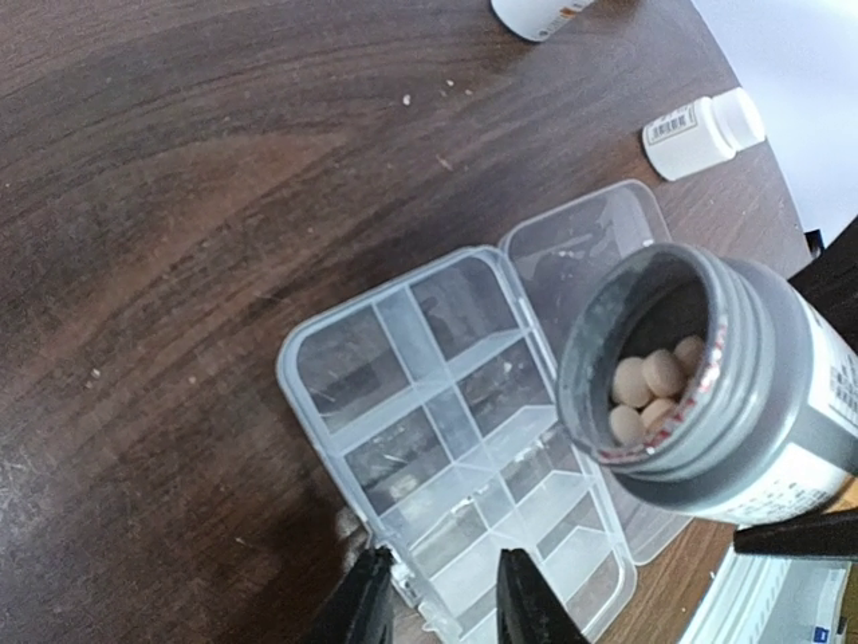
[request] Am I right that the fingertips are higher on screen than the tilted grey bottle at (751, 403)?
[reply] no
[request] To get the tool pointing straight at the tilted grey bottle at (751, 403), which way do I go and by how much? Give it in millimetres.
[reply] 47 right, then 53 up
